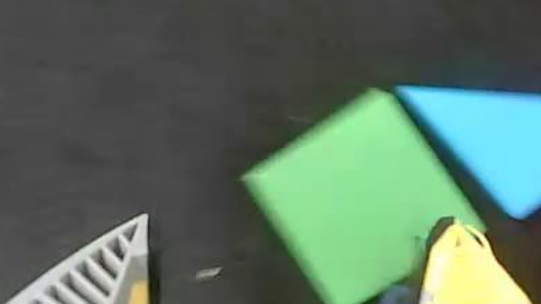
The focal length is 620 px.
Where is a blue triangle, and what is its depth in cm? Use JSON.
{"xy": [522, 141], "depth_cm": 13.7}
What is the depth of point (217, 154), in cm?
15.8
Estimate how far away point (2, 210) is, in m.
0.171
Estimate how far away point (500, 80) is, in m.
0.145
